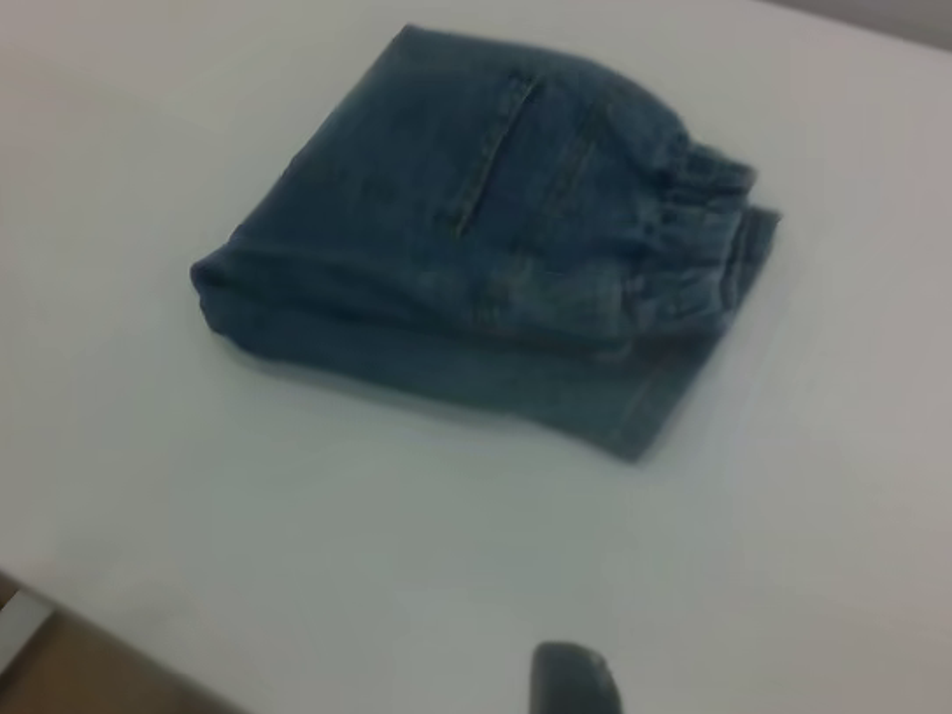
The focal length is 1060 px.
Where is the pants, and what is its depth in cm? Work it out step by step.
Location: (498, 230)
Edges: (284, 170), (743, 298)
Size in the image = √((743 - 284)² + (298 - 170)²) = 477 px
True size ≈ 26.2 cm
Distance from the camera = focal length × true size / size in the image = 1060 × 26.2 / 477 = 58.2 cm
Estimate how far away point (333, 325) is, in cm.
55.3
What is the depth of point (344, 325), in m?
0.552
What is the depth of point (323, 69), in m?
0.684
